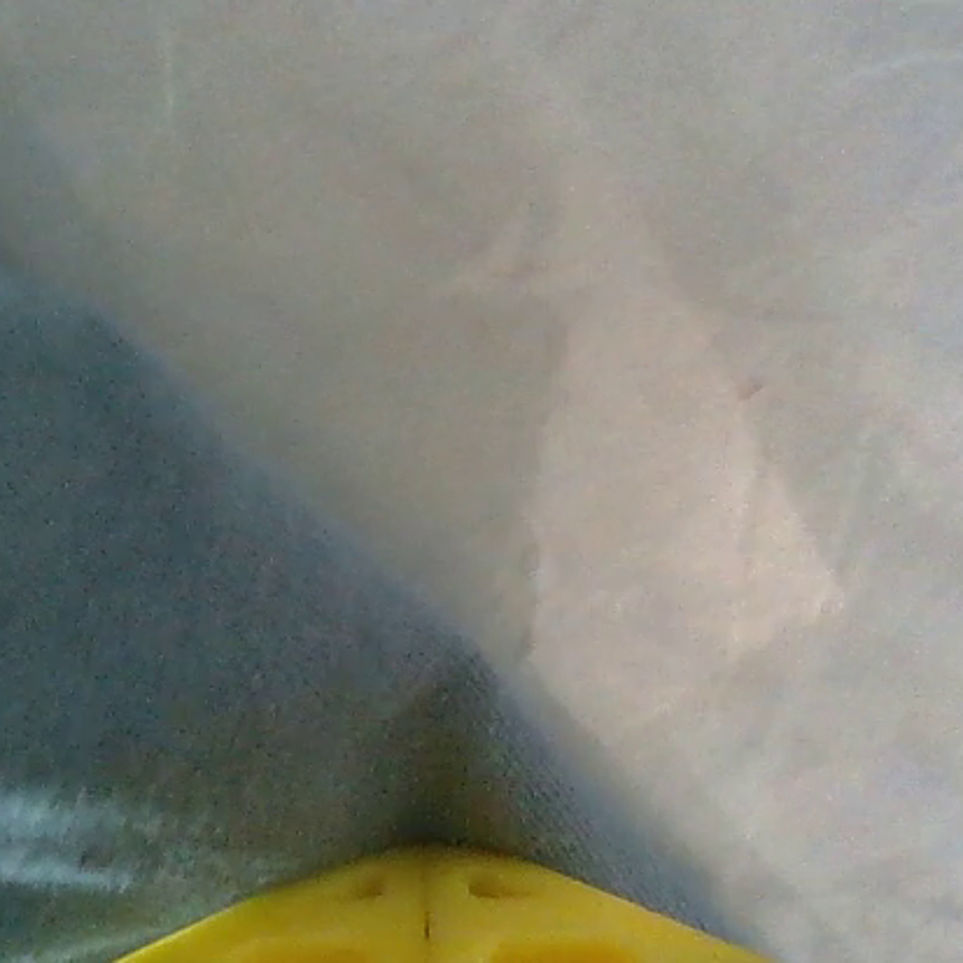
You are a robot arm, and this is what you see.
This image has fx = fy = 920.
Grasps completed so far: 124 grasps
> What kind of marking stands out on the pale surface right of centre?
An irregular, lighter pinkish patch
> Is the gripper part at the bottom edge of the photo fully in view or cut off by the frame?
It is cut off by the bottom of the frame.
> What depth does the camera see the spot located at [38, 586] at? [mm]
Around 72 mm.
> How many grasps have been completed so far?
So far, 124 grasps have been completed.
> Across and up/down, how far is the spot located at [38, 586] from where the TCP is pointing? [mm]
Left: 31 mm, up: 38 mm.
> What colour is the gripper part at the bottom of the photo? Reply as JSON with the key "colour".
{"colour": "yellow"}
